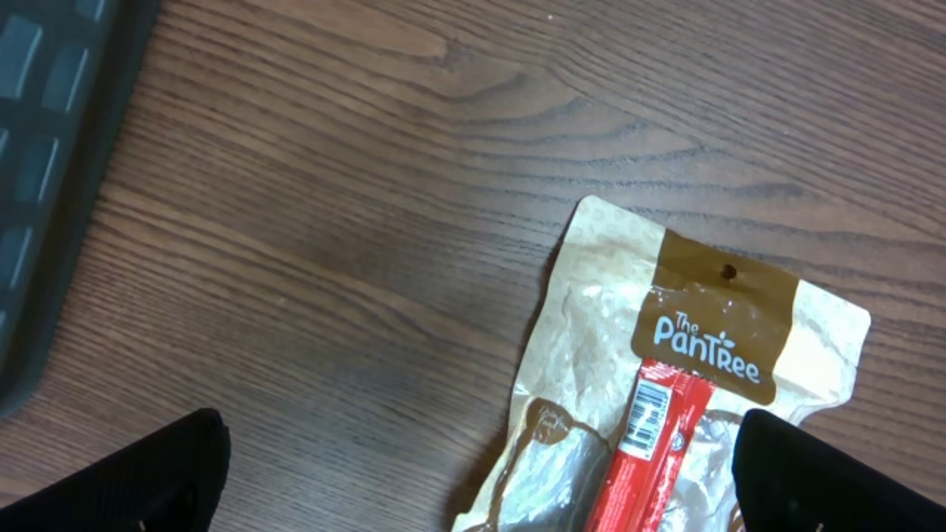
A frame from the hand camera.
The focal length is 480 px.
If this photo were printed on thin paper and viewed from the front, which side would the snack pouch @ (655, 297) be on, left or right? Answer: Right.
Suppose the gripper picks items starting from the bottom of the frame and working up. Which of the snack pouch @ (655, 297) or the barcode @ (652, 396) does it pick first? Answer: The barcode.
